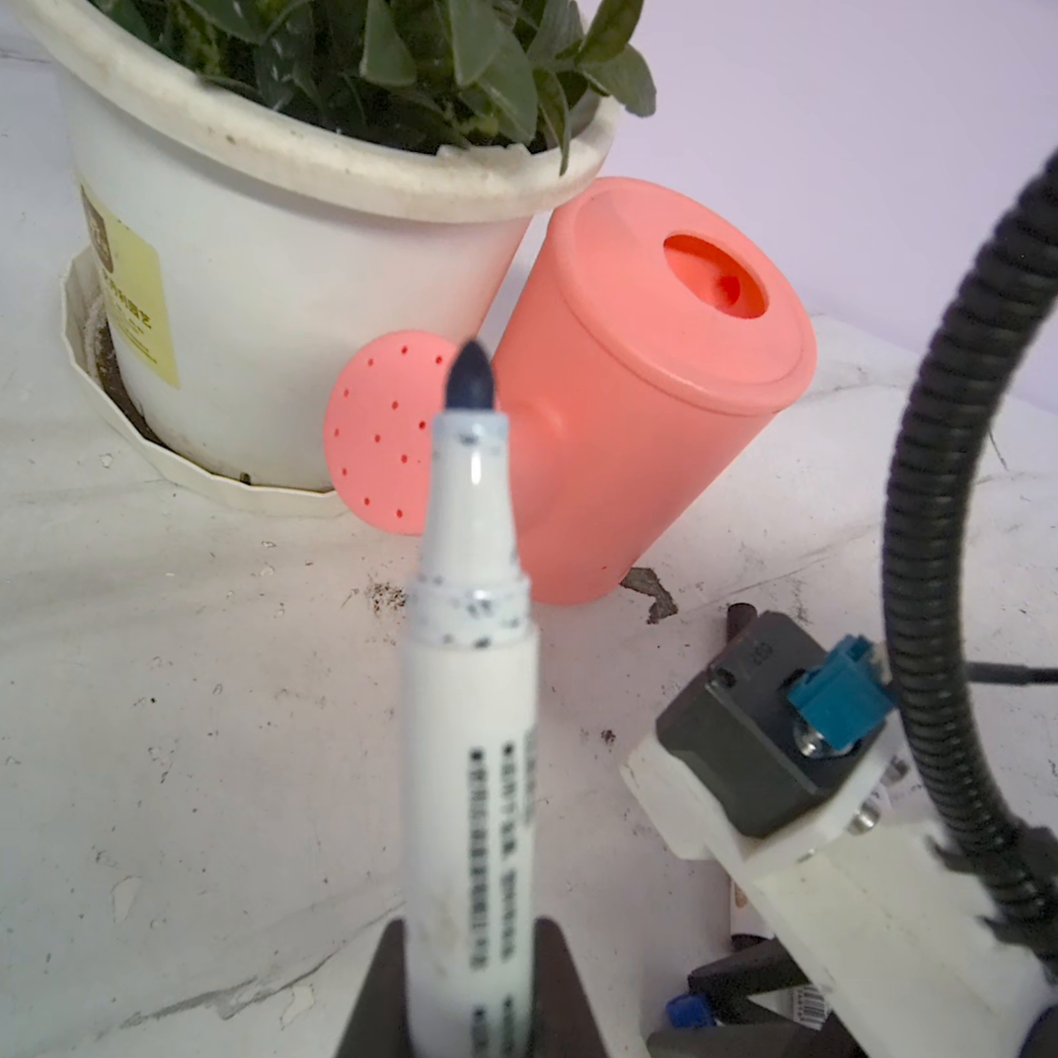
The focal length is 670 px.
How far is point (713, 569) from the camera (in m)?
0.325
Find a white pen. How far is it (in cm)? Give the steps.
Location: (470, 647)
Edges: (403, 762), (534, 762)
Span in the image = 534 − 403 = 131 px
Actual span ≈ 1.2 cm
Depth = focal length × actual span ÷ span in the image = 670 × 1.2 ÷ 131 = 6.1 cm
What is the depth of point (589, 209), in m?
0.207
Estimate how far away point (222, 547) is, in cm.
24.5
